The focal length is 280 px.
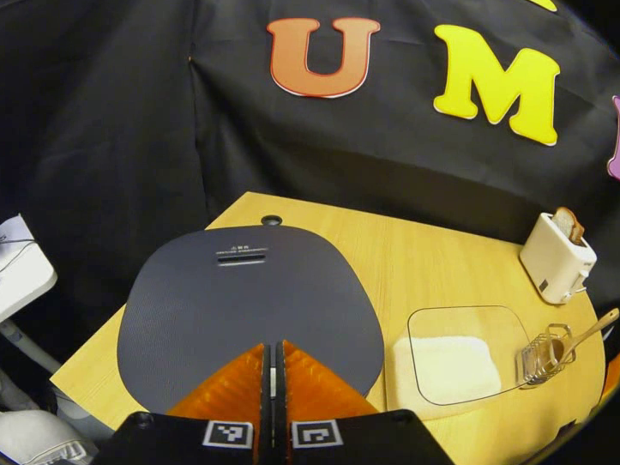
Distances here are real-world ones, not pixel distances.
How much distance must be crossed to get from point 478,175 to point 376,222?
30.5 centimetres

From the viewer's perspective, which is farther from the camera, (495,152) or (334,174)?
(334,174)

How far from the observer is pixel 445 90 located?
19.16 inches

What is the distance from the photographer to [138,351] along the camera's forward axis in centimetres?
13.2

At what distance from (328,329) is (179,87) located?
0.875 meters

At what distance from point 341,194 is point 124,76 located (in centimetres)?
76.5

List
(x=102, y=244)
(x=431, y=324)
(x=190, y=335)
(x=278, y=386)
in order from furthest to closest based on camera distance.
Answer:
(x=102, y=244) > (x=431, y=324) > (x=190, y=335) > (x=278, y=386)

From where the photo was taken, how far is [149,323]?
154mm

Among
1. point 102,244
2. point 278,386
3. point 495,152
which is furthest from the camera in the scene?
point 102,244

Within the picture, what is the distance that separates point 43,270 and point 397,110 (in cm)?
92.0

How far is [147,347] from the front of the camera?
0.137m

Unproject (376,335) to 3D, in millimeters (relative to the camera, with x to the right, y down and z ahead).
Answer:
(45, 75, 162)

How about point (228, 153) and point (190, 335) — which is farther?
point (228, 153)

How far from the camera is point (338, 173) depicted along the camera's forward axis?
70.6 centimetres

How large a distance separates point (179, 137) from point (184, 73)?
24.9 cm

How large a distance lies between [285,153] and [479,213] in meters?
0.564

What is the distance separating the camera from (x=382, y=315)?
0.428 m

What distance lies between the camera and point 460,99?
0.480 m

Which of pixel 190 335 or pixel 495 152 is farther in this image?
pixel 495 152

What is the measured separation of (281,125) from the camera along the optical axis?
0.674m

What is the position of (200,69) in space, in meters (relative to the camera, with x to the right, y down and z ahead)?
(-0.318, -0.574, 0.648)

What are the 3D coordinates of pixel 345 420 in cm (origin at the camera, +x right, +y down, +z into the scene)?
(1.3, 6.5, 6.4)

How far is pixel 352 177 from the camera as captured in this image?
0.699m
